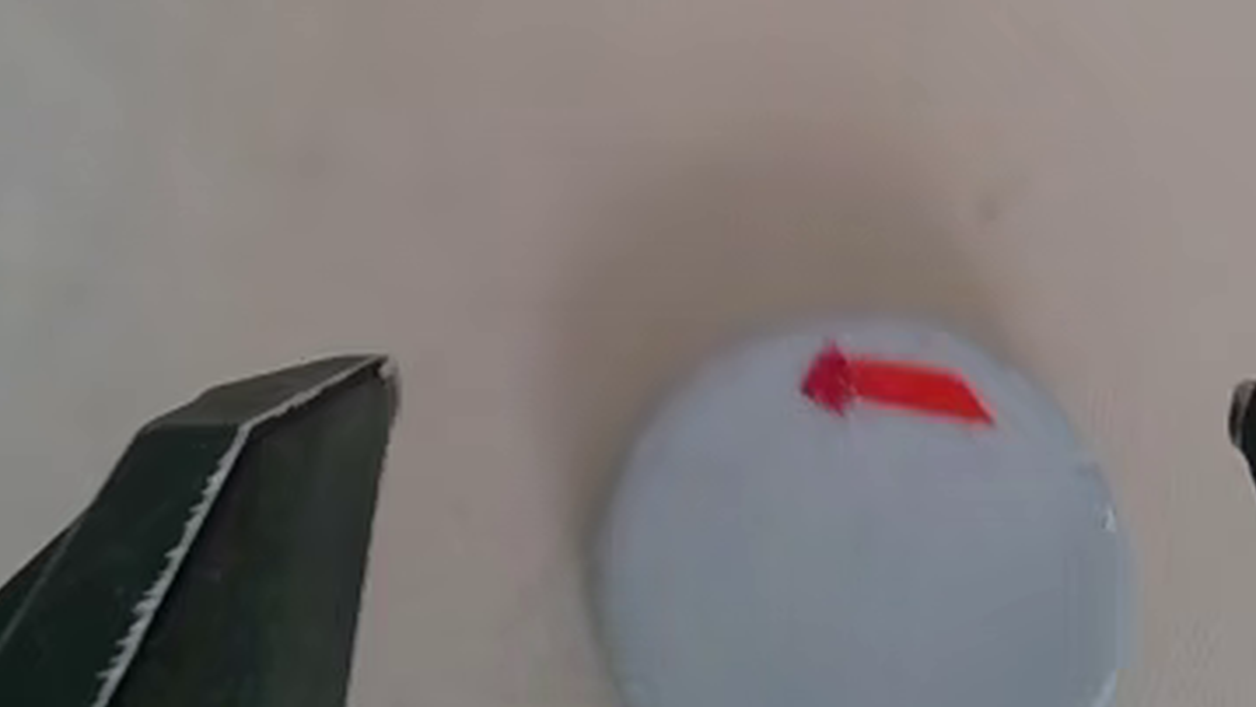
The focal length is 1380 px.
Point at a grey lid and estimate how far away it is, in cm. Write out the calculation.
Position in the image: (858, 589)
Edges: (617, 666), (1115, 512)
Span in the image = √((1115 − 617)² + (666 − 512)²) = 521 px
Real span ≈ 5.3 cm
Depth = focal length × real span / span in the image = 1380 × 5.3 / 521 = 14.0 cm
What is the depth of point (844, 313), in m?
0.16
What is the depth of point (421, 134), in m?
0.17
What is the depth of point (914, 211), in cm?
16.8
